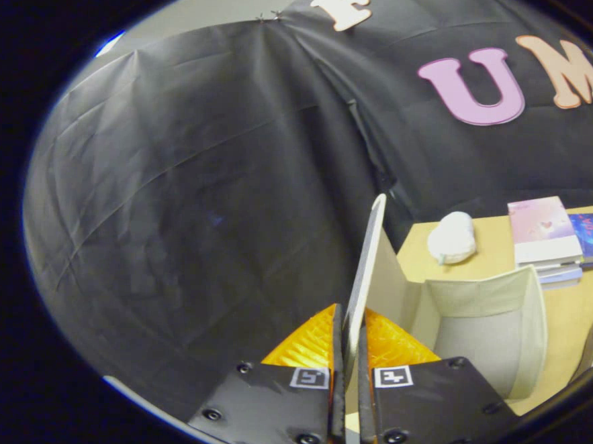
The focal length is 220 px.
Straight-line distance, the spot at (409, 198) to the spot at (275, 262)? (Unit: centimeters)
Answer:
64.6 cm
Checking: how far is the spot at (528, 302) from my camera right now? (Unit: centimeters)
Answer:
19.1 cm
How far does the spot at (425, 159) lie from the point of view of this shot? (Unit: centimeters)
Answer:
69.5 cm
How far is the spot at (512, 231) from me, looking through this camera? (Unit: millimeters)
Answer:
321 mm
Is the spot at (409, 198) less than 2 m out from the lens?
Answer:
yes
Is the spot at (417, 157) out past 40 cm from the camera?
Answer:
yes
